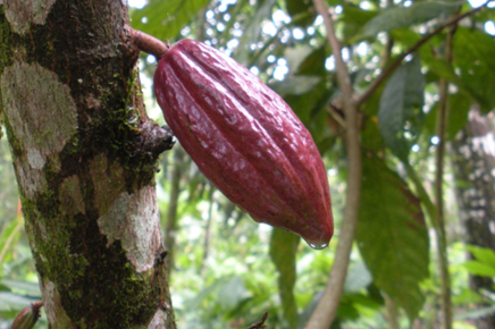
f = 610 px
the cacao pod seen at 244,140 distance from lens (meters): 0.406
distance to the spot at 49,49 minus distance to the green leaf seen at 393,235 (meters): -0.300
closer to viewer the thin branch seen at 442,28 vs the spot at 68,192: spot at 68,192
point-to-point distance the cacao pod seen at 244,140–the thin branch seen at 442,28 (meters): 0.339
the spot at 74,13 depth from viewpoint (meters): 0.398
